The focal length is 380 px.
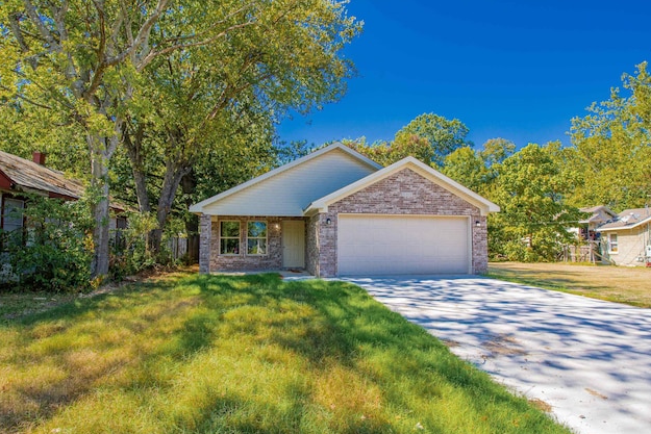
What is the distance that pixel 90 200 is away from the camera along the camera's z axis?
1037 cm

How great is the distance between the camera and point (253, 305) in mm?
7037

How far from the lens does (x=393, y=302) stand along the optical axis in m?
8.13

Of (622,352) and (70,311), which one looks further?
(70,311)

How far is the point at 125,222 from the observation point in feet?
67.9

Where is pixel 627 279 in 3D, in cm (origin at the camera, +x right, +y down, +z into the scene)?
(1097, 227, 1384)

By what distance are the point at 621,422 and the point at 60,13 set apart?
45.1 ft

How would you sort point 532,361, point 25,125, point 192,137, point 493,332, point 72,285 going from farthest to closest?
point 192,137
point 25,125
point 72,285
point 493,332
point 532,361

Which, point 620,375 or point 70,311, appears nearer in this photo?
point 620,375

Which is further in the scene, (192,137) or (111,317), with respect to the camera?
(192,137)

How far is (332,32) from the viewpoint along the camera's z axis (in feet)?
50.9

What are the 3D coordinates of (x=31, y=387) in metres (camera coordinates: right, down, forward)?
(-2.71, 1.57, 3.48)

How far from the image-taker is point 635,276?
15204 millimetres

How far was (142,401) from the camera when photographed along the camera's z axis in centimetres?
316

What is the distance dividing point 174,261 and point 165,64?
345 inches

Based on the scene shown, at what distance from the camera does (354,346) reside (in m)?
4.68

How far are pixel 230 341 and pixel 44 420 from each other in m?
2.12

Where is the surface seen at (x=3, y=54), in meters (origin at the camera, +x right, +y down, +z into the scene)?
(-7.29, -3.68, 8.58)

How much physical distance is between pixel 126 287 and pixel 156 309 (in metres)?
4.05

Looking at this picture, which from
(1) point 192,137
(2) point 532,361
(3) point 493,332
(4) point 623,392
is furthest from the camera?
(1) point 192,137

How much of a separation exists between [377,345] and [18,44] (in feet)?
42.8

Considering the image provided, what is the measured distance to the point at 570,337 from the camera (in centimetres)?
548

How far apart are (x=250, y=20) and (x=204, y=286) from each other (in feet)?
32.0
